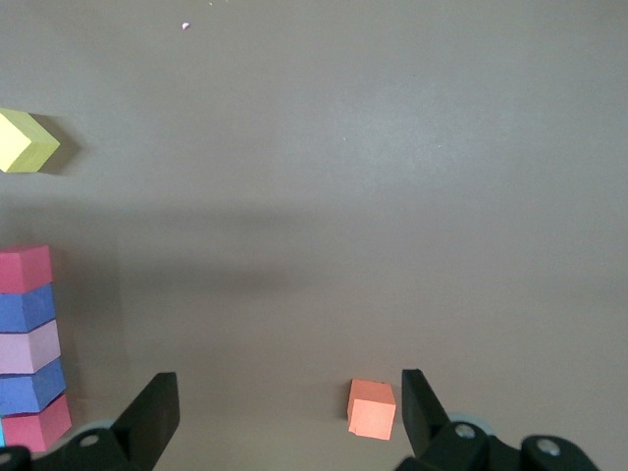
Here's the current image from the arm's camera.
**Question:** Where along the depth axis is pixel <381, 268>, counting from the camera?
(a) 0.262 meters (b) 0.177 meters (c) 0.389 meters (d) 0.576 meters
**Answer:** d

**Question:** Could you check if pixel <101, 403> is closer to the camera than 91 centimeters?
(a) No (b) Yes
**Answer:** b

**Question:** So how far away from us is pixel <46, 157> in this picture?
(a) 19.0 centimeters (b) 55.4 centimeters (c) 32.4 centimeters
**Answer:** b

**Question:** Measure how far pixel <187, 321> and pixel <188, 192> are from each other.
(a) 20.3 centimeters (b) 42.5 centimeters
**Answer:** a

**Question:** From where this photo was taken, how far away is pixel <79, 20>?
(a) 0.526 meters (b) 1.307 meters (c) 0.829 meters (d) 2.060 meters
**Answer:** a

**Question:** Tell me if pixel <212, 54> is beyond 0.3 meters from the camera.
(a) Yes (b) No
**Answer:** a

